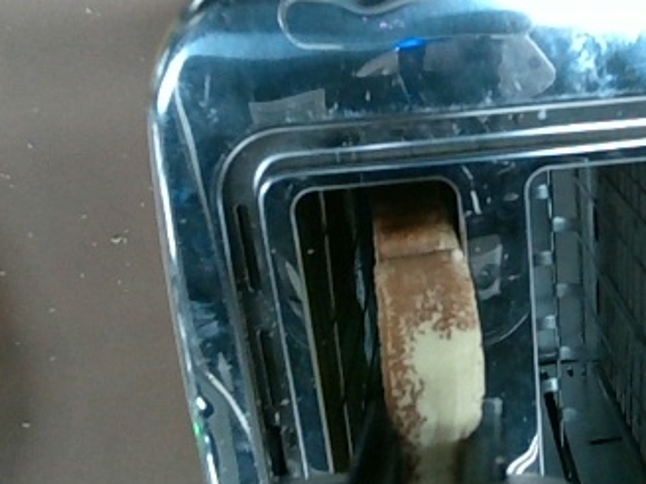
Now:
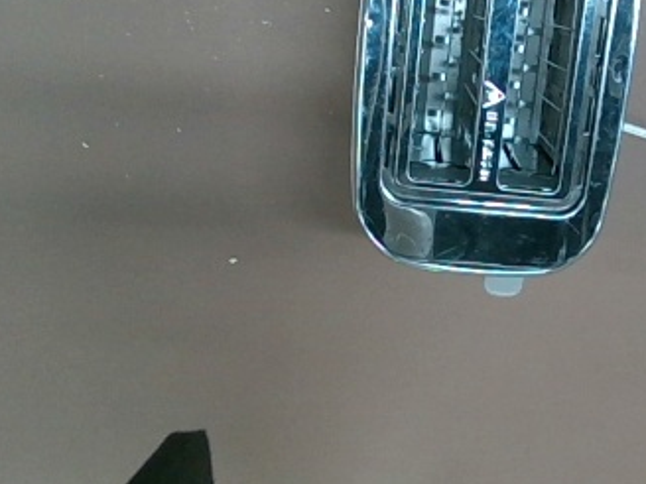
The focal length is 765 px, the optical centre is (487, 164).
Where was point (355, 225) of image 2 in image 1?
out of view
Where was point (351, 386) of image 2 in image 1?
out of view
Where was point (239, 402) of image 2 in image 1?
out of view
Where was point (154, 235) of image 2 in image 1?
out of view
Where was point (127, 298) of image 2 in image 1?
out of view
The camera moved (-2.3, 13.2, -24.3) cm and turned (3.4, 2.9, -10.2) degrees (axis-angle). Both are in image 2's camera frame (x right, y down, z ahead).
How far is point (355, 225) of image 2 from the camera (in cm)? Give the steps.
Match in image 1: out of view, so can't triangulate
Depth by eye: about 62.2 cm
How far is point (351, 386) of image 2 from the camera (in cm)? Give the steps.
Match in image 1: out of view, so can't triangulate
Depth by eye: about 65.3 cm
